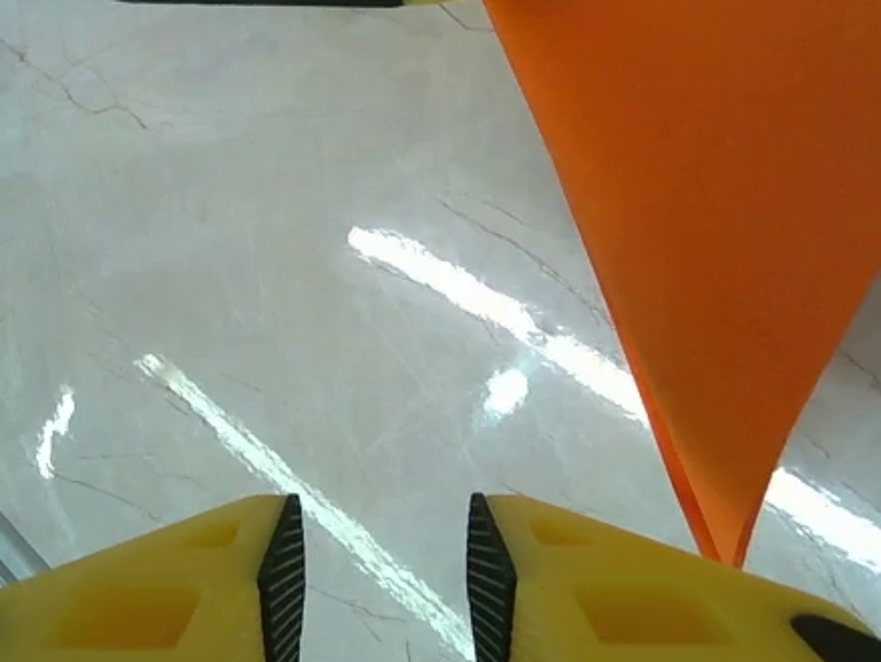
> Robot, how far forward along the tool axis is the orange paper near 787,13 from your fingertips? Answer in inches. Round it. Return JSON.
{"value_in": 2}
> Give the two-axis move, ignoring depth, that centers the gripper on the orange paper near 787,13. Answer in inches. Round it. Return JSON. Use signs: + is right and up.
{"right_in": 2, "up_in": 2}
